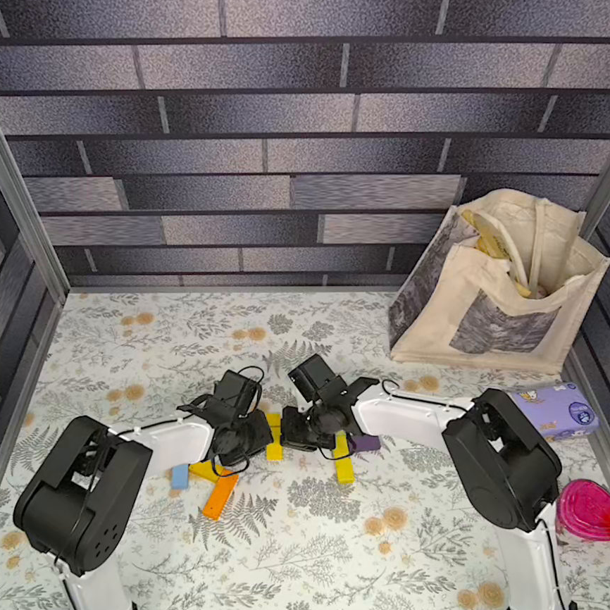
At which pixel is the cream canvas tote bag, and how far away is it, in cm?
(495, 285), 88.6 cm
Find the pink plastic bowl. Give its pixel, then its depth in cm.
(585, 507), 79.8 cm
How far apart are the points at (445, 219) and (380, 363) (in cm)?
32.7
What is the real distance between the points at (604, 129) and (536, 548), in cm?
80.8
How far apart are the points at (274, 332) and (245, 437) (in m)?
0.362
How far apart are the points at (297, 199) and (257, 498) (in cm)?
61.5
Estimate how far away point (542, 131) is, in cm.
97.6
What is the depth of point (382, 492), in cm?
92.1
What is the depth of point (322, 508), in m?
0.896
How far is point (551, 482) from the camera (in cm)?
56.2
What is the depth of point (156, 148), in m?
0.994
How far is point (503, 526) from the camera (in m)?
0.557
